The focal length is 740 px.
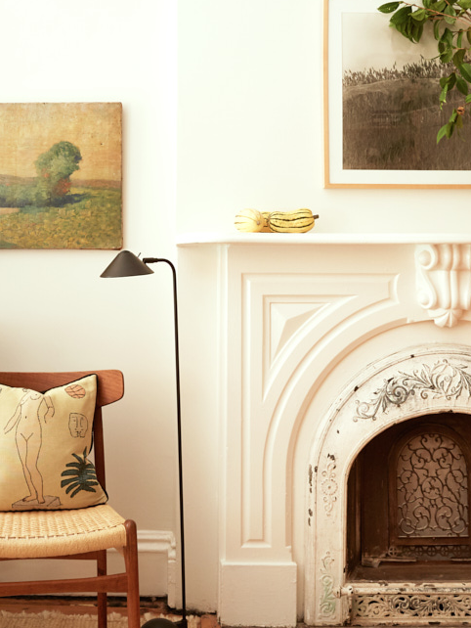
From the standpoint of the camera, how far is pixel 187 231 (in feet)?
8.50

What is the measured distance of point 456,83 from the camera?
251 cm

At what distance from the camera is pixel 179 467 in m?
2.64

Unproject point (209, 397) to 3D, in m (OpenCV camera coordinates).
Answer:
(-0.09, 0.30, 2.70)

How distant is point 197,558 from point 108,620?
14.6 inches

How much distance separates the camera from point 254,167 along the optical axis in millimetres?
2590

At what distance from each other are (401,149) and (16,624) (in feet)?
6.97

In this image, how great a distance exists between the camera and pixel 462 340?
2.59 metres

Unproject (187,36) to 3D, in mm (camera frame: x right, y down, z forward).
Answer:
(-171, -979, 2546)

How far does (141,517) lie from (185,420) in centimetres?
43

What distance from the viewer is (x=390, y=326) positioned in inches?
101

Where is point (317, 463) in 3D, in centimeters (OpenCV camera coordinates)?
(28, 51, 258)

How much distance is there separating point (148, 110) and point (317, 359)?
113cm

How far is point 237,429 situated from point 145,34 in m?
1.50

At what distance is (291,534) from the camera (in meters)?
2.60

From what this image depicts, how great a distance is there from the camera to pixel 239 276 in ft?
8.28

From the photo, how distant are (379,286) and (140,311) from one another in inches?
35.2

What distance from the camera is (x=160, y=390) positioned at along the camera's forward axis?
2792 mm
